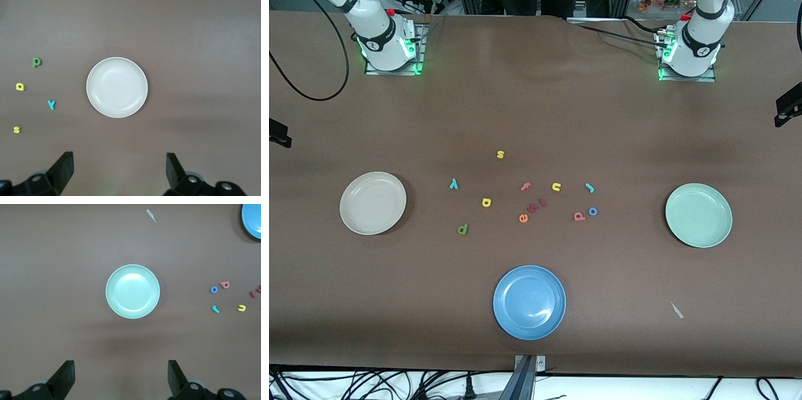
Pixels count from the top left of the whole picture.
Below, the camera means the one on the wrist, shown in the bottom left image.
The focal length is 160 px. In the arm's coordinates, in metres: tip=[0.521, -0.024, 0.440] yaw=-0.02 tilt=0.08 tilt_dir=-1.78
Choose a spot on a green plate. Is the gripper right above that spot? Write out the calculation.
Green plate: at (133, 291)
Going straight down, the gripper lands at: (130, 301)
Error right in the picture ≈ 0.010 m
Error up in the picture ≈ 0.036 m
Picture right, in the arm's axes = (cos(yaw), sin(yaw)) = (cos(-0.02), sin(-0.02)) = (1.000, -0.020)
Picture up, in the arm's axes = (-sin(yaw), cos(yaw)) = (0.020, 1.000)
Move = error right × picture right + error up × picture up = 0.010 × (1.000, -0.020) + 0.036 × (0.020, 1.000) = (0.011, 0.036) m
Goal = tip + move = (0.521, -0.024) + (0.011, 0.036) = (0.532, 0.012) m
Distance to move = √(0.011² + 0.036²) = 0.038 m
Lined up (within 0.02 m)? 0.038 ≥ 0.02, so no
